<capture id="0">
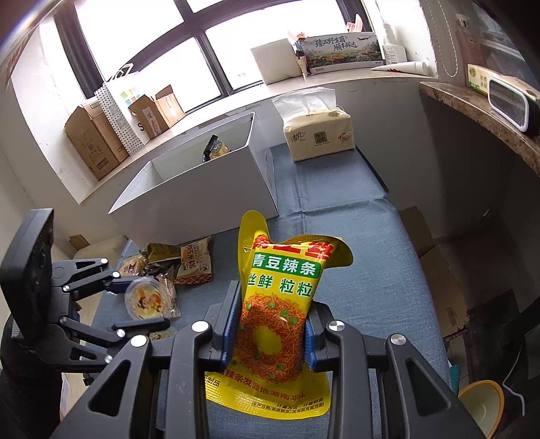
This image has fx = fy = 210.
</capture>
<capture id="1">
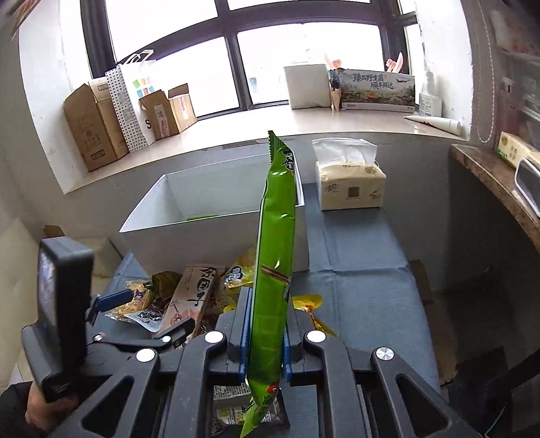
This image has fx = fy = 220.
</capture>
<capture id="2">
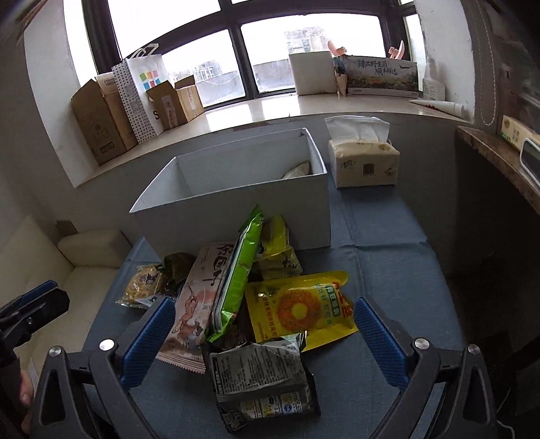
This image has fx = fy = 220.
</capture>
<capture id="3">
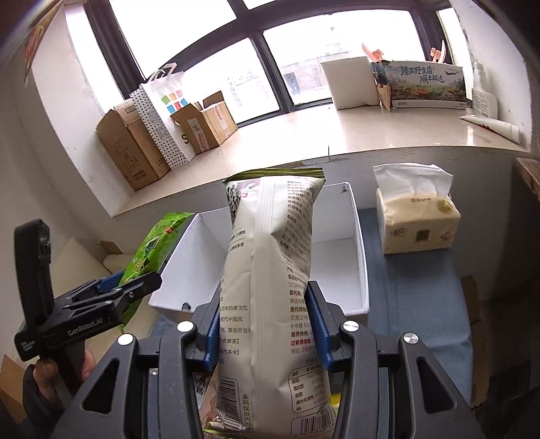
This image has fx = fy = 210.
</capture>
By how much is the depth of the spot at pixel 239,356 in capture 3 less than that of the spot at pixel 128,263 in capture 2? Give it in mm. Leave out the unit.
297
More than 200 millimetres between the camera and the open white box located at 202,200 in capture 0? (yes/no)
yes
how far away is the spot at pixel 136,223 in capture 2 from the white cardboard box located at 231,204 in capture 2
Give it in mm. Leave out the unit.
161
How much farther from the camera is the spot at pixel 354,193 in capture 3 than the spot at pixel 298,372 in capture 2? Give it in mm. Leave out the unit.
246
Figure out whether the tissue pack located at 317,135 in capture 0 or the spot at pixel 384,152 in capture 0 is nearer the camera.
tissue pack located at 317,135 in capture 0
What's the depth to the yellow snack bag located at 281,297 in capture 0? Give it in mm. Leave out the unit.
93
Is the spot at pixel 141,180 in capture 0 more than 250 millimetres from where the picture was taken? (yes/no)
yes
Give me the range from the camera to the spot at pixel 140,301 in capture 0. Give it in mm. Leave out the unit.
171
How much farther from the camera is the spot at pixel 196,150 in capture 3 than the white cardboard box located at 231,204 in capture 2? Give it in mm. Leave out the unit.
519
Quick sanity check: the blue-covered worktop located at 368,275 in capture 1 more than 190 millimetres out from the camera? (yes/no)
yes
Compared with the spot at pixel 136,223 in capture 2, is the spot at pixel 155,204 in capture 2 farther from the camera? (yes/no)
yes
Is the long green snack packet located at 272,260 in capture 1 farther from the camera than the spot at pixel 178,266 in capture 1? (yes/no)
no
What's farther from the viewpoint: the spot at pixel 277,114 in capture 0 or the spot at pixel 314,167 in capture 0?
spot at pixel 277,114 in capture 0
